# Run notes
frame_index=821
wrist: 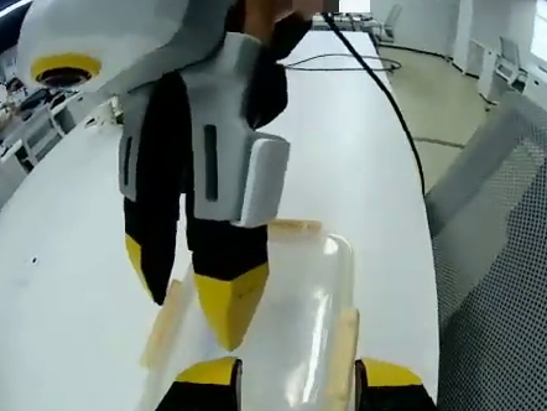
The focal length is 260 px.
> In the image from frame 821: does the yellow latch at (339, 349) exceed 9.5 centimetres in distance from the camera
Yes
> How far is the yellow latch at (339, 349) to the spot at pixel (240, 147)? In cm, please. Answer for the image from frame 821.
11.1
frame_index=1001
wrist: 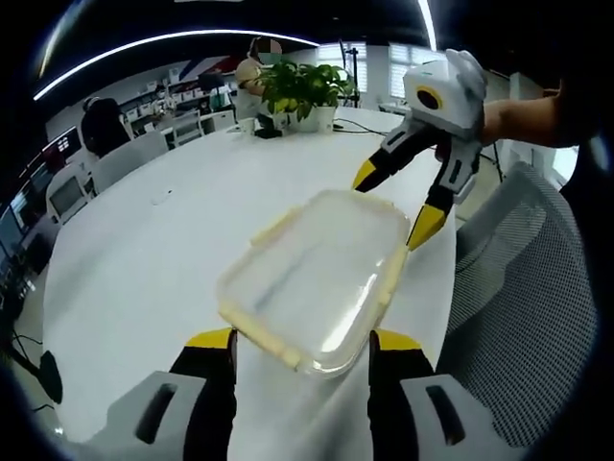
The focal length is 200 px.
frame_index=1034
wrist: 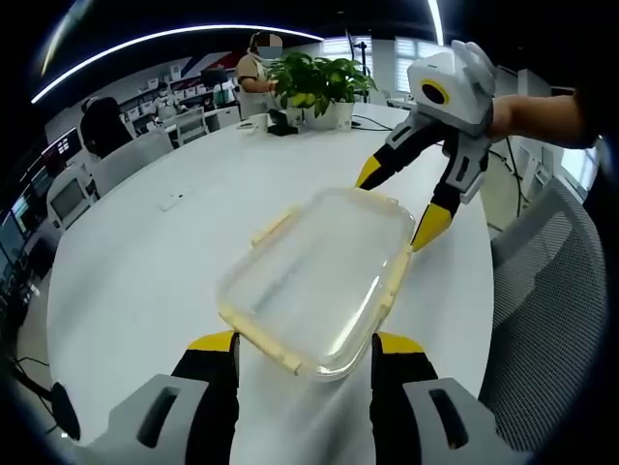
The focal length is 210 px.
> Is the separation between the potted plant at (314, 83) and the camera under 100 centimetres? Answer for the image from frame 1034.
Yes
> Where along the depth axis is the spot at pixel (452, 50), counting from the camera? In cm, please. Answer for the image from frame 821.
338.4
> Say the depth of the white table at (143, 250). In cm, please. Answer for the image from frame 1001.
26.6
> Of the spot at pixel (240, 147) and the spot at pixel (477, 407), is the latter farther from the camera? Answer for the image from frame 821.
Yes
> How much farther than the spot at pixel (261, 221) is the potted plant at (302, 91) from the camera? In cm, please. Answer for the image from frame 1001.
29.9
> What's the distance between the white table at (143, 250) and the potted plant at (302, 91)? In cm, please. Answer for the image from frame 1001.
69.8
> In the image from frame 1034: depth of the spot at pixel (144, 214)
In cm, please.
35.8
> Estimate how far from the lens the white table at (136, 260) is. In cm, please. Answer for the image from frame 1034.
25.4
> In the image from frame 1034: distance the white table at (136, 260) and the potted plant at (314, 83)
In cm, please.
71.2
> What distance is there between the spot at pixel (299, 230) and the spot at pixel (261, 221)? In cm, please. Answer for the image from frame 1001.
12.6
